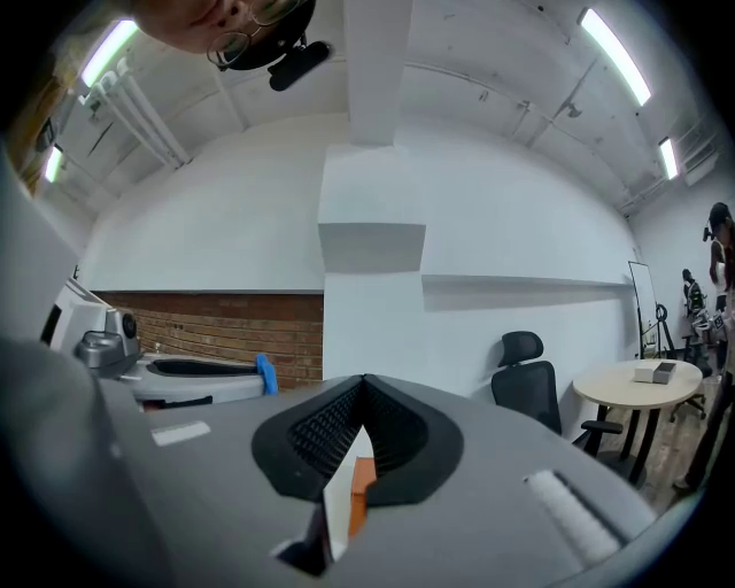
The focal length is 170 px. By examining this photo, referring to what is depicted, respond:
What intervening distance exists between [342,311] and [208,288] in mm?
767

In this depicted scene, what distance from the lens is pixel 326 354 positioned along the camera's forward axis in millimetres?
642

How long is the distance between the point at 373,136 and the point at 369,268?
2.194 ft

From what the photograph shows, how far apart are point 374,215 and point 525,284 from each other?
107.8cm

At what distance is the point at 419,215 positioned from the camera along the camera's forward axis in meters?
0.618

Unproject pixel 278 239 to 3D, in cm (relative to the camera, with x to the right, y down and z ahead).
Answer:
(-45.7, -25.9, 80.0)

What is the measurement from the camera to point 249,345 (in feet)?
2.654

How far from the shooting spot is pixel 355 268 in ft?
2.332

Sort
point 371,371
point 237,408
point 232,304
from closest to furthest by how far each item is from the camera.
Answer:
point 237,408 < point 371,371 < point 232,304

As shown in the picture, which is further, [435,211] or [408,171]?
[435,211]

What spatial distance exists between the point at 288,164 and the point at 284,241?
2.044 ft

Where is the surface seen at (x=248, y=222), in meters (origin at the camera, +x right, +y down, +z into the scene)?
(-0.677, -0.385, 0.824)

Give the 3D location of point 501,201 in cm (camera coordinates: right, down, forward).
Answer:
(86.5, -57.9, 88.6)

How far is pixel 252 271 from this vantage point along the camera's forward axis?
2.495ft

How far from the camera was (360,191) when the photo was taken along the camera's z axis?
0.638 m

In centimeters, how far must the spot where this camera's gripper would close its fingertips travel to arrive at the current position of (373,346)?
57.2

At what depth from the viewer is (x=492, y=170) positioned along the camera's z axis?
971 mm

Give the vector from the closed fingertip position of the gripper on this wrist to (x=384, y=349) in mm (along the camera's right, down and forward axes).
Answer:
(68, 179, 544)

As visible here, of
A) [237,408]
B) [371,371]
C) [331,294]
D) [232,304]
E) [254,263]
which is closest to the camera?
[237,408]

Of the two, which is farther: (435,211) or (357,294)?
(435,211)

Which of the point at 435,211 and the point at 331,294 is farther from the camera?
the point at 435,211

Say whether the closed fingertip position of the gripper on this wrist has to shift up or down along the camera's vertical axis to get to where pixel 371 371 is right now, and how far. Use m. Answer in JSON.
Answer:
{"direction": "down", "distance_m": 0.262}

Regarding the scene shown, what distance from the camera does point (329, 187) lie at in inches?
25.19

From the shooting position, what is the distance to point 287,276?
2.490 feet

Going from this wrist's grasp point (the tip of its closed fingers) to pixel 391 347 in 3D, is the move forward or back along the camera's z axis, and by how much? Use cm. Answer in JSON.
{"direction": "forward", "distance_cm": 54.6}

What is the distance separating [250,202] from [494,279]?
1476 mm

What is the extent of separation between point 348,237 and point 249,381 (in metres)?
0.596
